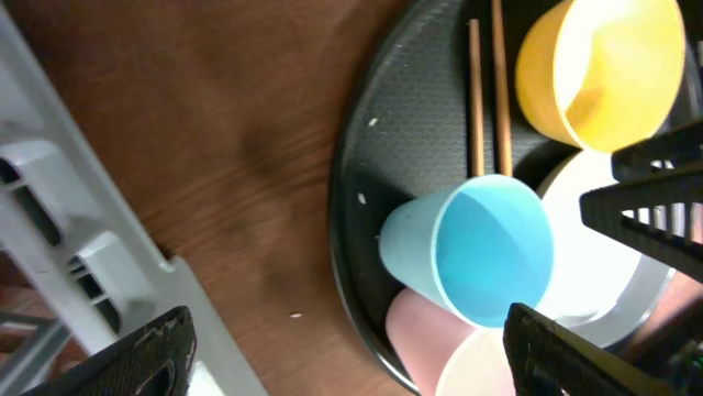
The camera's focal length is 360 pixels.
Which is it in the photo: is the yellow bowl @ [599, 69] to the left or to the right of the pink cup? right
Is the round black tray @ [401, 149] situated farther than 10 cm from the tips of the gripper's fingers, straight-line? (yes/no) Yes.
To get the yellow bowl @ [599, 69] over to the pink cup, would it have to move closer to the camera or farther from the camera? closer
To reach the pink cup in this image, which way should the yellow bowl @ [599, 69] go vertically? down
